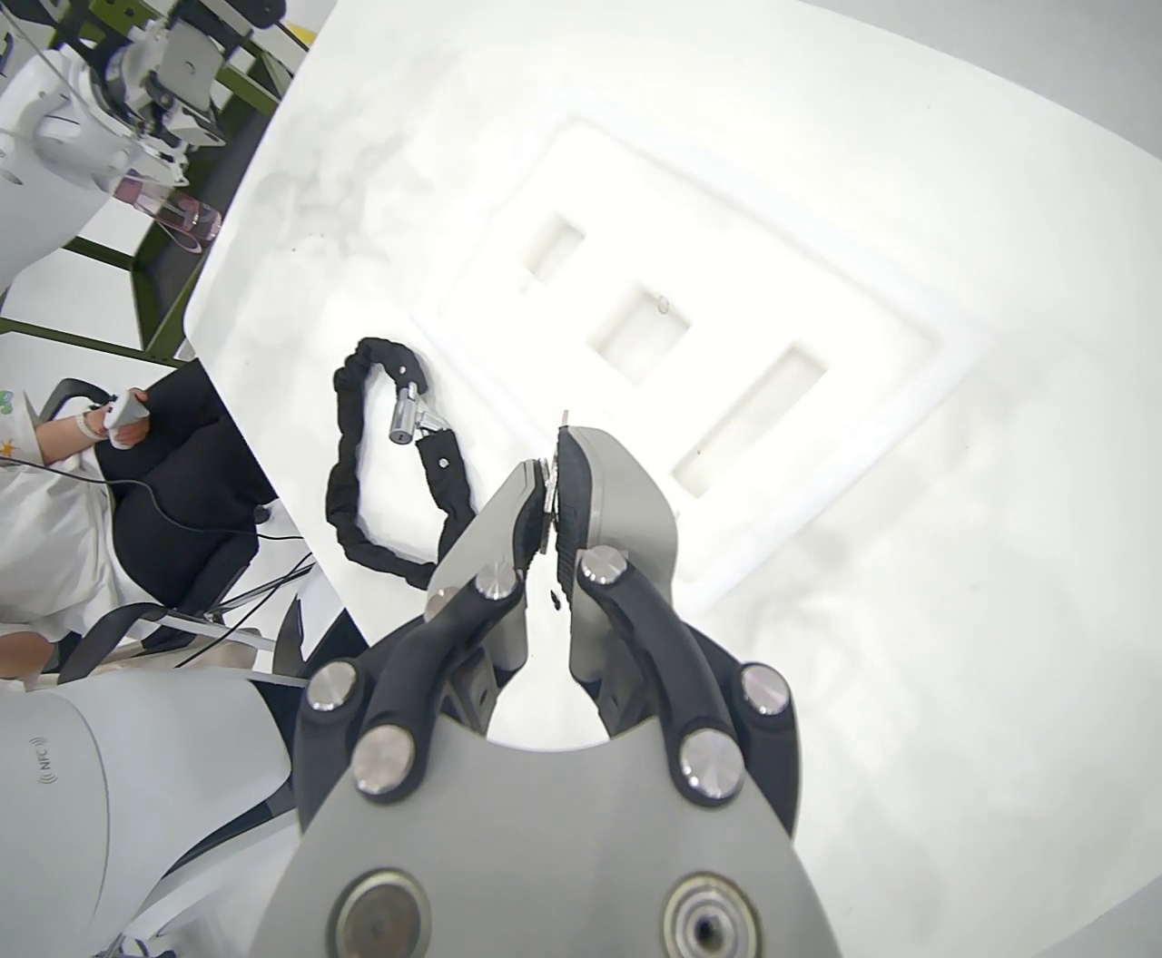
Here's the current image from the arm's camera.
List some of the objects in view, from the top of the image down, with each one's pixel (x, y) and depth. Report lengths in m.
1. pink plastic bottle: [177, 211]; 0.940 m
2. white foam tray: [758, 359]; 0.231 m

